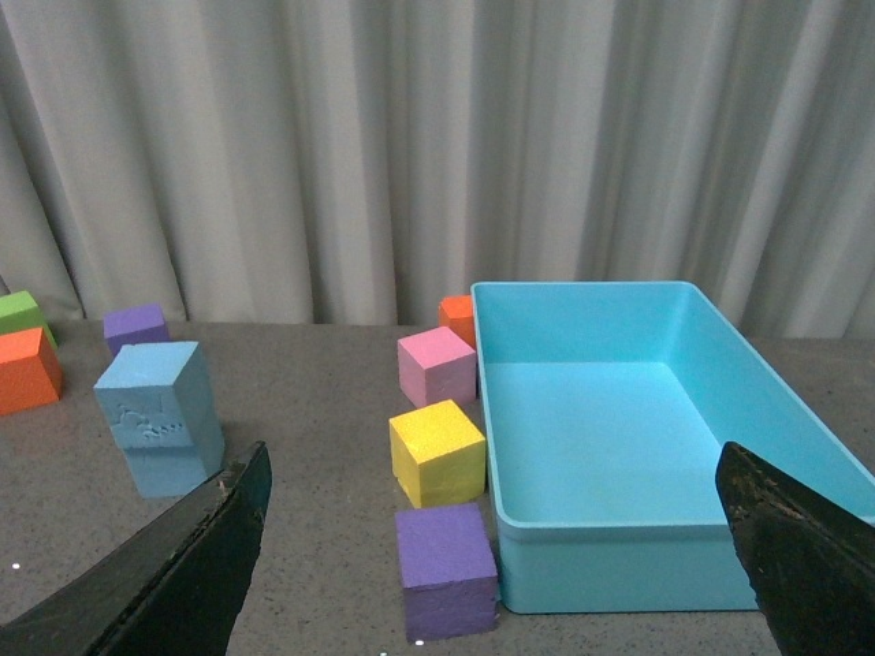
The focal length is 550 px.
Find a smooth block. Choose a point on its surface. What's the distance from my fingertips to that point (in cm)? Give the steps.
Where the fingertips would meet: pixel (481, 457), depth: about 10.0 cm
Smooth block: pixel (445, 554), depth: about 34.5 cm
Forward = object depth - fingertip depth = 34.5 - 10.0 = 24.5 cm
Right of the fingertips: about -0.4 cm
Down from the fingertips: about 11.7 cm
Total distance = sqrt(forward^2 + right^2 + down^2) = sqrt(24.5^2 + (-0.4)^2 + 11.7^2) = 27.2 cm
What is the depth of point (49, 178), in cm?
64.2
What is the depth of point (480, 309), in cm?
60.2
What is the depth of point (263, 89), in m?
0.58
